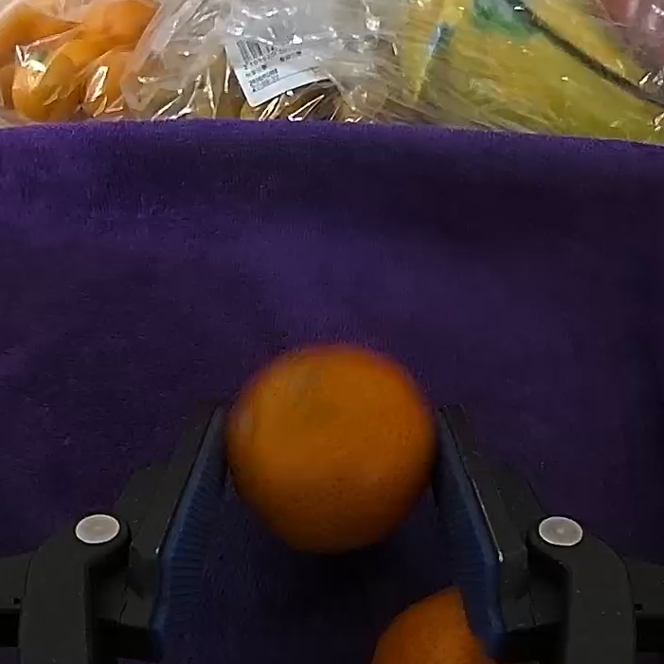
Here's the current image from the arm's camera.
the round orange located at [330, 432] real width (centimetres) = 3.8
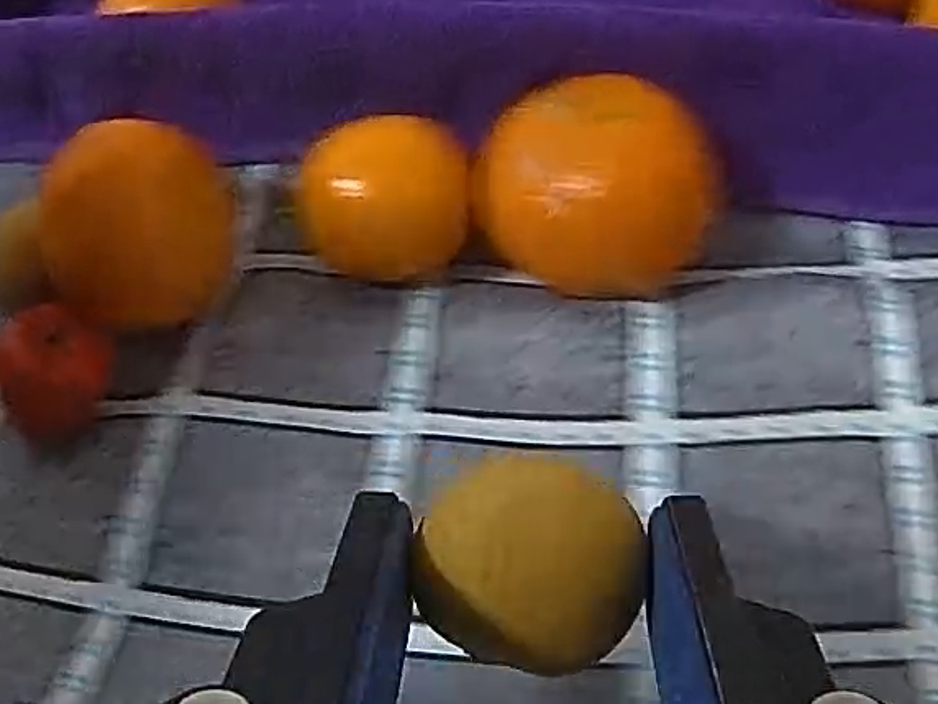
the round orange fruit located at [596, 184] real width (centimetres) = 4.3
